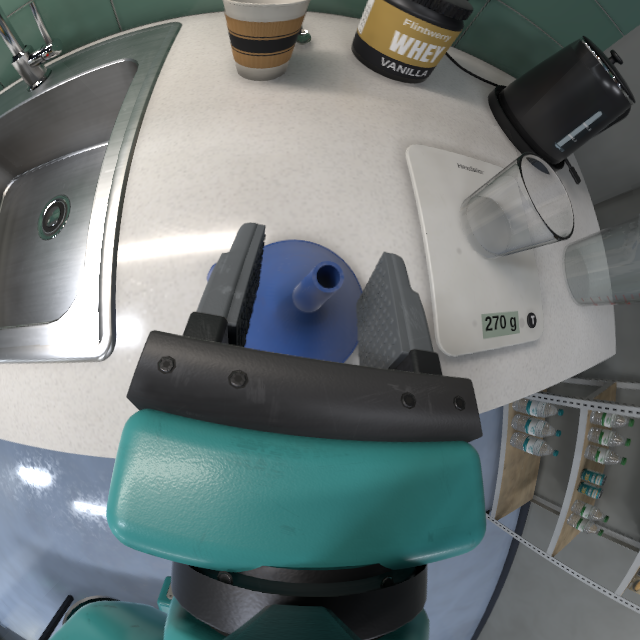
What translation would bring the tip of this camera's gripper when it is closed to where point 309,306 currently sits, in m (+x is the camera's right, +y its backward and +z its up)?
(-0.003, -0.006, -0.018)

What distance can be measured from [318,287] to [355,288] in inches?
4.69

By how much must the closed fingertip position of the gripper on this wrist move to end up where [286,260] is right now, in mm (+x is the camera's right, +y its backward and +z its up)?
(-21, -56, 16)

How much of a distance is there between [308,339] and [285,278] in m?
0.040

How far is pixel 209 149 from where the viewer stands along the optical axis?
220mm

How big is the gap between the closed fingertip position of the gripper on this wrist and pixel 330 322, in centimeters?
5.2

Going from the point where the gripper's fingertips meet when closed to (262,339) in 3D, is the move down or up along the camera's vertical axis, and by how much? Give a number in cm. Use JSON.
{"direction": "down", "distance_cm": 3.7}

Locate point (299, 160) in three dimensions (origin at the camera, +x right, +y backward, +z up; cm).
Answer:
(-1.9, -23.5, 15.0)

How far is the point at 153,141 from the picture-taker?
0.209 meters

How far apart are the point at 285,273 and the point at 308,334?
0.040m

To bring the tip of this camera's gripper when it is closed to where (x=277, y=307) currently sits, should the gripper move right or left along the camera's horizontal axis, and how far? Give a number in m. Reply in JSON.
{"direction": "left", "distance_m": 0.023}

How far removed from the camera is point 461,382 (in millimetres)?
77

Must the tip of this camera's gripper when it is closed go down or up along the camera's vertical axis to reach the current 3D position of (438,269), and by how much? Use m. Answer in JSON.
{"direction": "up", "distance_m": 0.021}

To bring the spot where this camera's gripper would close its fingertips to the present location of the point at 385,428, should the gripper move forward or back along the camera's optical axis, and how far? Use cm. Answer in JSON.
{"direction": "back", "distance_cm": 6.6}

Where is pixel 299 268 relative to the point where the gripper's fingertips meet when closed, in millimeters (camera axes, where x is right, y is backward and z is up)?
(-11, -42, 8)

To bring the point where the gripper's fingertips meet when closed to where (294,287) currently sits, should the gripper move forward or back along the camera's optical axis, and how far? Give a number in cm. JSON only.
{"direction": "forward", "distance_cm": 2.5}

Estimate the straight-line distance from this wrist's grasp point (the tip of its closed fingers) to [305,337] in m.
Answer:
0.055

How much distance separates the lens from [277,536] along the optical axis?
1.68 inches

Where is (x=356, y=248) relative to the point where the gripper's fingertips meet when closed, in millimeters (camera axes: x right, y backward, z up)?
(34, -110, 39)

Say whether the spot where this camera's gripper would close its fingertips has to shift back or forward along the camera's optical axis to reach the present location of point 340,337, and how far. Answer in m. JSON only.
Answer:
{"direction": "forward", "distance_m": 0.066}
